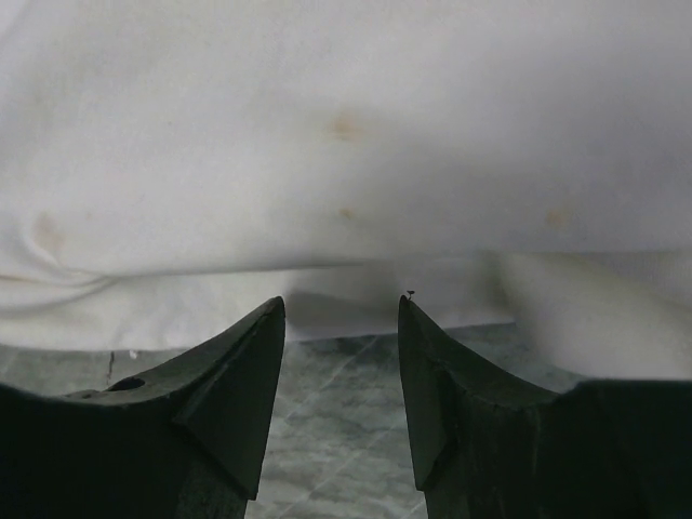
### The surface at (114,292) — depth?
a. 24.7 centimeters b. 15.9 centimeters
b

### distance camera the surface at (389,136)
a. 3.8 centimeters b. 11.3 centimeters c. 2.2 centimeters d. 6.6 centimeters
b

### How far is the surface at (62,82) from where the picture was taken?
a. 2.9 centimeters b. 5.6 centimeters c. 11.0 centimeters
c

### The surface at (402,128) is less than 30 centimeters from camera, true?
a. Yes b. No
a

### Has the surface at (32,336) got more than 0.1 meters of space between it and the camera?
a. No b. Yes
b

